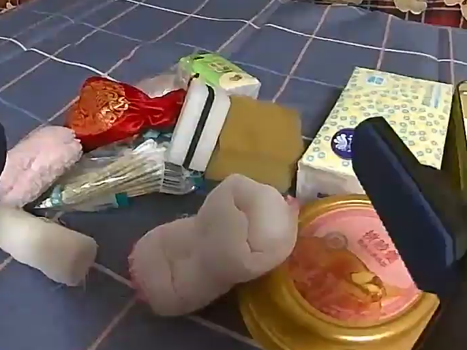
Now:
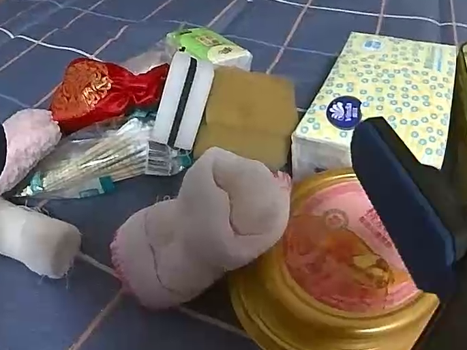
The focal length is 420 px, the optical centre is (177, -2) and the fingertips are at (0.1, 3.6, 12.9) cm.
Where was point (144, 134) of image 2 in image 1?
[159, 155]
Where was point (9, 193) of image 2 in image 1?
[30, 205]
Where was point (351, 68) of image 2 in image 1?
[354, 102]
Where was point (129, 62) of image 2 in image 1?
[143, 84]
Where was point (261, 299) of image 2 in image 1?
[267, 309]
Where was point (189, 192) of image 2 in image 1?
[208, 212]
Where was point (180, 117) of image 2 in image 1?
[196, 141]
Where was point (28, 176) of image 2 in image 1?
[49, 190]
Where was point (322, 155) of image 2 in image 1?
[325, 182]
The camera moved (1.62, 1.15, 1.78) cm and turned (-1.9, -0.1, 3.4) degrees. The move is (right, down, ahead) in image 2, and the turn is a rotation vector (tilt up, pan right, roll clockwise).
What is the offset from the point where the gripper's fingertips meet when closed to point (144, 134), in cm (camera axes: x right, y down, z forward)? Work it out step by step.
Match in image 1: (159, 155)
Lens distortion: small
Without the rotation = (159, 155) rotated by (1.9, 0.1, -3.4) degrees = (169, 140)
Parallax in x = 169 − 144 = 25 px
Pixels from centre = 169 − 177 = -8 px
Depth = (focal length × move right − pixels from centre × move ahead) / parallax = (420 × 1.62 − (-8) × 1.78) / 25 = (680.4 − (-14.24)) / 25 = 694.64 / 25 = 27.8 cm
Right of the camera ≈ -2.3 cm
Down from the camera ≈ 9.4 cm
From the fingertips = (right, down, depth) − fingertips = (-2.3, 9.4, 27.8) − (0.1, 3.6, 12.9) = (-2.4, 5.8, 14.9) cm
Would closing now pinch that exact spot? no
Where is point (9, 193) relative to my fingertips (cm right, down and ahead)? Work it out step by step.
Match in image 1: (30, 205)
Lens distortion: too large to triangulate
Estimated depth ≈ 24.1 cm
Right of the camera ≈ -11.1 cm
Down from the camera ≈ 12.9 cm
From the fingertips = (right, down, depth) − fingertips = (-11.1, 12.9, 24.1) − (0.1, 3.6, 12.9) = (-11.2, 9.3, 11.2) cm
Would closing now pinch that exact spot? no
